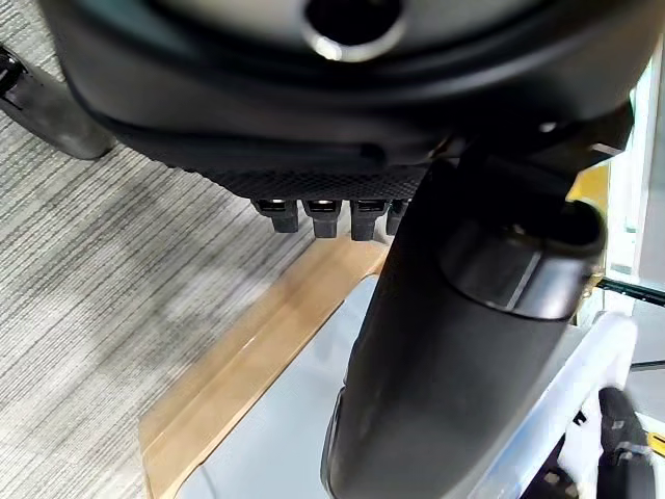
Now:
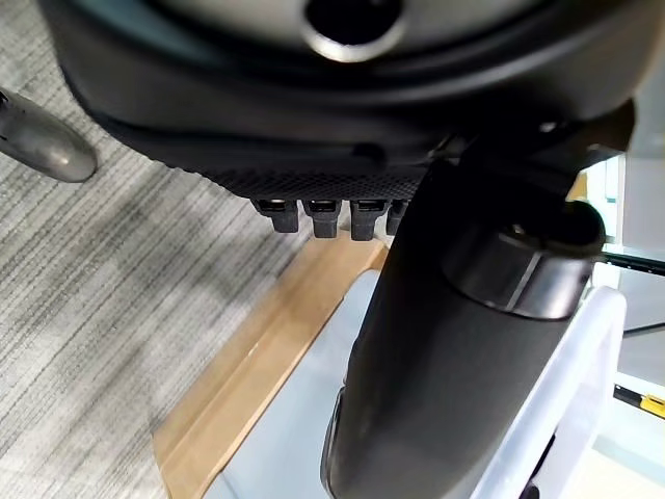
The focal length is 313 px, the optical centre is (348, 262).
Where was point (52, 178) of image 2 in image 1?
[64, 153]
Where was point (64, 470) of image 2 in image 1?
[47, 445]
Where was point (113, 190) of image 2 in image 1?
[124, 171]
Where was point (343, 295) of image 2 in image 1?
[344, 297]
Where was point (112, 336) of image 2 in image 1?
[109, 316]
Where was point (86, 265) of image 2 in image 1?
[90, 243]
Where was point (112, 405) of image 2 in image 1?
[102, 386]
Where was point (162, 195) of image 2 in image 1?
[173, 181]
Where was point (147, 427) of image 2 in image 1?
[134, 411]
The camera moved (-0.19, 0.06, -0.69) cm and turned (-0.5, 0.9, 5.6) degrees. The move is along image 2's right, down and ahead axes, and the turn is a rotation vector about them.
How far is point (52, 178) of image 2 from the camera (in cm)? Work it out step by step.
In image 1: (64, 153)
Lens distortion: small
With the camera's turn undone = (64, 153) rotated by (0.5, -0.9, -5.6) degrees = (44, 177)
Shift in x = 44 - 52 = -8 px, too small to triangulate
Depth ≈ 38.9 cm
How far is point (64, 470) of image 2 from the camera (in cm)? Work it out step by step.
In image 1: (47, 445)
Lens distortion: too large to triangulate
Depth ≈ 46.0 cm
